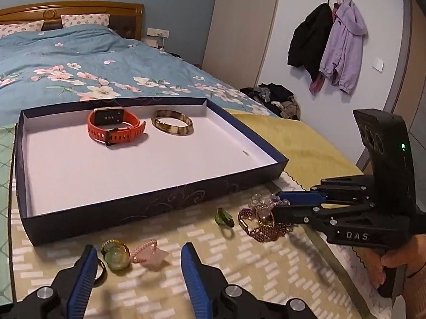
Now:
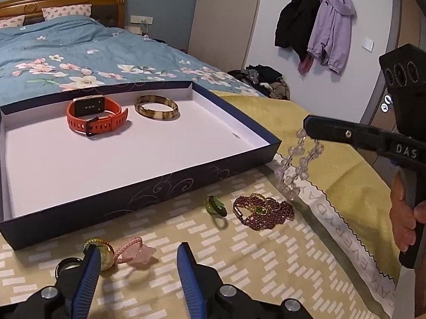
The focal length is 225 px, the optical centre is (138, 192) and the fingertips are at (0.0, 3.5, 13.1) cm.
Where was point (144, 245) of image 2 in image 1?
[157, 249]
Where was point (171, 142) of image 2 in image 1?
[185, 156]
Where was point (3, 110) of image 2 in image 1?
[25, 113]
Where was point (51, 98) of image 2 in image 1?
[72, 106]
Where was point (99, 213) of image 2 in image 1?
[116, 217]
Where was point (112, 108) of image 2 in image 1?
[131, 120]
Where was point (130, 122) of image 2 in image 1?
[147, 134]
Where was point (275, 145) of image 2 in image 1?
[283, 163]
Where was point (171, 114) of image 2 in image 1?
[185, 129]
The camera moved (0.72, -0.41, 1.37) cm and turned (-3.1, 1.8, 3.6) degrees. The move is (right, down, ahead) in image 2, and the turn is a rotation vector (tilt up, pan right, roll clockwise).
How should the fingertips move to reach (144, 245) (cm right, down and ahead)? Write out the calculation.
Match in image 1: (157, 249)
Lens distortion: small
Without the rotation = (157, 249) rotated by (3.1, -1.8, -3.6) degrees = (153, 235)
Disparity in y = 235 − 245 = -10 px
Pixels from centre = 235 − 192 = 43 px
Depth = (focal length × move down − pixels from centre × move ahead) / disparity = (225 × (-0.41) − 43 × 1.37) / (-10) = (-92.25 − 58.91) / (-10) = -151.16 / (-10) = 15.1 cm
Right of the camera = (x − centre x) × depth / focal length = (144 − 138) × 15.1 / 225 = 0.4 cm
Down from the camera = (y − centre y) × depth / focal length = (245 − 192) × 15.1 / 225 = 3.6 cm
From the fingertips = (right, down, depth) − fingertips = (0.4, 3.6, 15.1) − (0.0, 3.5, 13.1) = (0.4, 0.1, 2.0) cm
Is that point where the fingertips would close? no
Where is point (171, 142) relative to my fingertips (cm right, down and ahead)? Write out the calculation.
Match in image 1: (185, 156)
Lens distortion: small
Without the rotation = (185, 156) rotated by (3.1, -1.8, -3.6) degrees = (175, 141)
Disparity in x = 175 − 171 = 4 px, too small to triangulate
Depth ≈ 24.7 cm
Right of the camera = (x − centre x) × depth / focal length = (171 − 138) × 24.7 / 225 = 3.6 cm
Down from the camera = (y − centre y) × depth / focal length = (142 − 192) × 24.7 / 225 = -5.5 cm
From the fingertips = (right, down, depth) − fingertips = (3.6, -5.5, 24.7) − (0.0, 3.5, 13.1) = (3.6, -9.0, 11.6) cm
Is that point where the fingertips would close? no
